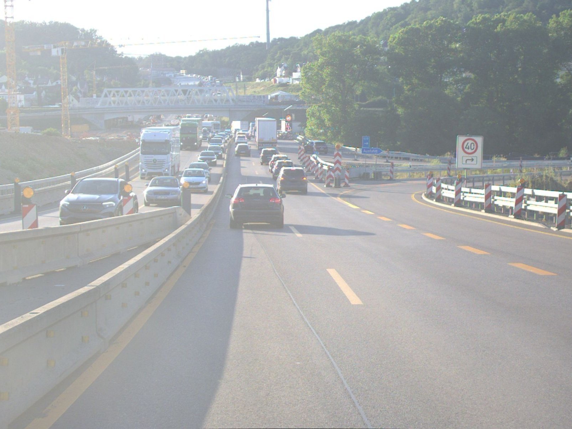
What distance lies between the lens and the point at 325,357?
36.8ft

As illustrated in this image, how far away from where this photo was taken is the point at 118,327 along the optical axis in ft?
40.5

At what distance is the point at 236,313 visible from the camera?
15.1m

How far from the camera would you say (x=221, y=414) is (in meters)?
8.44

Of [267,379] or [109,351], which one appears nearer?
[267,379]

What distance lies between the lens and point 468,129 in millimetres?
59499

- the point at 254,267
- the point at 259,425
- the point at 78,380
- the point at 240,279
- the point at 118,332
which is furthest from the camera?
the point at 254,267

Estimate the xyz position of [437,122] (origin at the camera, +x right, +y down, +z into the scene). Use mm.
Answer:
(7380, -4469, 59648)

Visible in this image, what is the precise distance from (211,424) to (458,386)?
239 cm

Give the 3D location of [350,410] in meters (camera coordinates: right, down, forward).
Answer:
(0.45, 1.37, 8.60)

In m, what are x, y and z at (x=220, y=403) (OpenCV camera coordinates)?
(-0.47, 1.35, 8.78)

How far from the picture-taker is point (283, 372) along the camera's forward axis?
1031 cm

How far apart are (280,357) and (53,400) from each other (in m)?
2.86

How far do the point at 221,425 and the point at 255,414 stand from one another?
1.74 feet

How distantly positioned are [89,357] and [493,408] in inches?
139

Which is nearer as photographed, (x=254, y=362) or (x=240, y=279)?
(x=254, y=362)

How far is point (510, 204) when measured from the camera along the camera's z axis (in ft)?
169

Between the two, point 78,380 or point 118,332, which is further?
point 118,332

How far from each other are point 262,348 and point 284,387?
2.32 metres

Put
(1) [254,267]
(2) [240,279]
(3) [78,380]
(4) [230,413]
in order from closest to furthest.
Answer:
1. (4) [230,413]
2. (3) [78,380]
3. (2) [240,279]
4. (1) [254,267]

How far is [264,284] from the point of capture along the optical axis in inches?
762

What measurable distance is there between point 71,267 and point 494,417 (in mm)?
14229

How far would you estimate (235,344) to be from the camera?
12.1 metres
